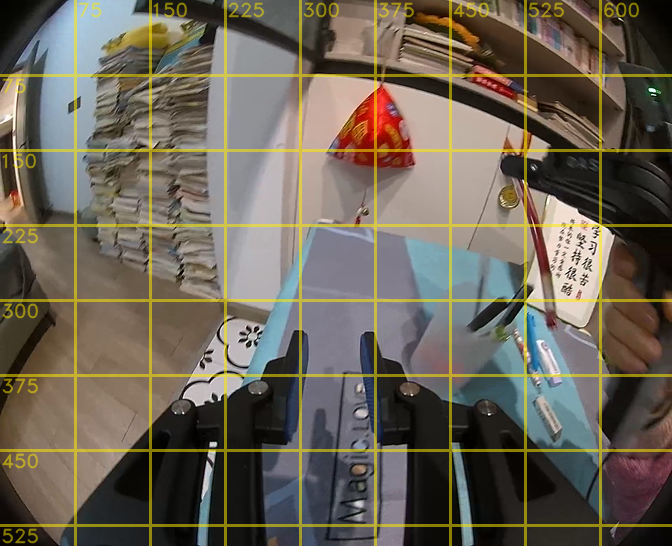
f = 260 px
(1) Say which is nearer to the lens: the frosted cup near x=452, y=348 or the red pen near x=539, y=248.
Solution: red pen
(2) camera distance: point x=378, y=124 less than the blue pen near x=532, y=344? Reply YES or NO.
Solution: NO
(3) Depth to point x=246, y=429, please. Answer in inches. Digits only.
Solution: 2
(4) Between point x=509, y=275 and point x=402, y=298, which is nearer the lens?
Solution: point x=402, y=298
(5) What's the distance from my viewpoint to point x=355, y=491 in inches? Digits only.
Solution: 6
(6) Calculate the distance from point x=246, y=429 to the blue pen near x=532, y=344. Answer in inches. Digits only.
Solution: 15
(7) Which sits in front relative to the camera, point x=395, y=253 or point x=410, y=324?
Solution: point x=410, y=324
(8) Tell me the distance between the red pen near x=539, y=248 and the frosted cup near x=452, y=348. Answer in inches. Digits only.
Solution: 4
